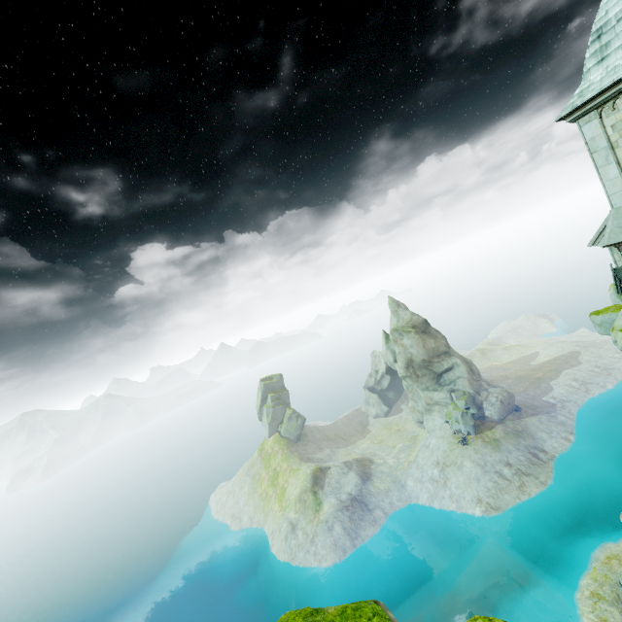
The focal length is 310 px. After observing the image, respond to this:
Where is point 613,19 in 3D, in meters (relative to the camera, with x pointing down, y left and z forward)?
(-12.01, -12.49, 12.84)

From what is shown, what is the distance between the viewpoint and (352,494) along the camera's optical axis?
58.3 m

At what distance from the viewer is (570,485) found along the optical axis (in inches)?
1837

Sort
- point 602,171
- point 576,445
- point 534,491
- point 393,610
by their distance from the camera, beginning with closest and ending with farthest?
point 602,171, point 393,610, point 534,491, point 576,445

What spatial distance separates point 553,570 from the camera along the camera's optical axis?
3822 cm

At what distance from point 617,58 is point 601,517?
2215 inches

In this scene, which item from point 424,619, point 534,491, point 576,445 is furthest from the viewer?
point 576,445

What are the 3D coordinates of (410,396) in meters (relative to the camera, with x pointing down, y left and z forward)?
(19.21, -22.50, 70.25)

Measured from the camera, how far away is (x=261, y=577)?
185 feet

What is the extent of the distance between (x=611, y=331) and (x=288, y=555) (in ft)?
190

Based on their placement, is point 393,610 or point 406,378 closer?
point 393,610

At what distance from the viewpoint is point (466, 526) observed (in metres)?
47.6

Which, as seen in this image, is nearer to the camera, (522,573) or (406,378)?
(522,573)

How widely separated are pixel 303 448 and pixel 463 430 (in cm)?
3731

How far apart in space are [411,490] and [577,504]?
23.8 m

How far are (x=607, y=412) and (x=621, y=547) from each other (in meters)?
33.0

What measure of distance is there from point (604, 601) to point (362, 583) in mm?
28646

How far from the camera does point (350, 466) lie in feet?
210

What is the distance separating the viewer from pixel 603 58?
1324 centimetres

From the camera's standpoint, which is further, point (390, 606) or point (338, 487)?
point (338, 487)

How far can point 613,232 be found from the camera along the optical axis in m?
13.8

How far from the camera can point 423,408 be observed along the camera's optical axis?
68.0 meters

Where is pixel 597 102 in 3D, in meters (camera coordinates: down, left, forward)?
(-8.91, -12.23, 13.29)
